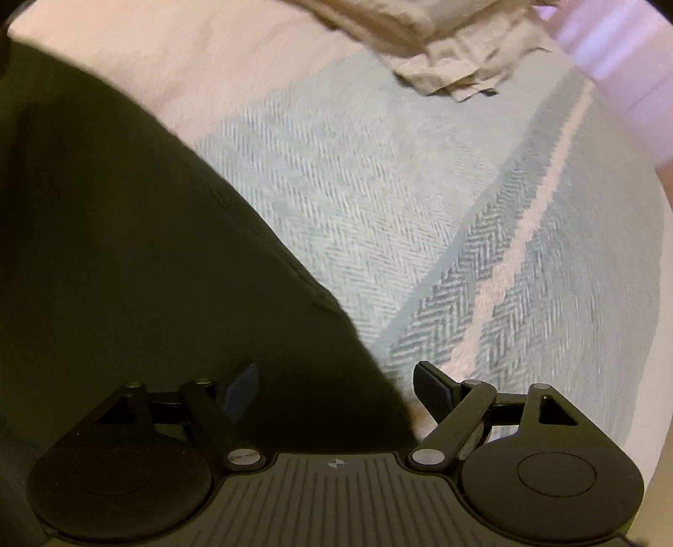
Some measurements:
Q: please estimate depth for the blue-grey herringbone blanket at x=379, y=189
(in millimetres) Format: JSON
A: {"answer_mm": 234}
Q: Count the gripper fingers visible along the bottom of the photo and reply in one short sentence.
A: There are two gripper fingers.
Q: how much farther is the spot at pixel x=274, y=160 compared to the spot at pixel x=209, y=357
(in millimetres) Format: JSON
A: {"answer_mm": 45}
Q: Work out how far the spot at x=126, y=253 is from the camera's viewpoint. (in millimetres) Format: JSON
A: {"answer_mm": 174}
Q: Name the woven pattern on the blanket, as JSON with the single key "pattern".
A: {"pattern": "herringbone"}
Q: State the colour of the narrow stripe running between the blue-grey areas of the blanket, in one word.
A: Pink
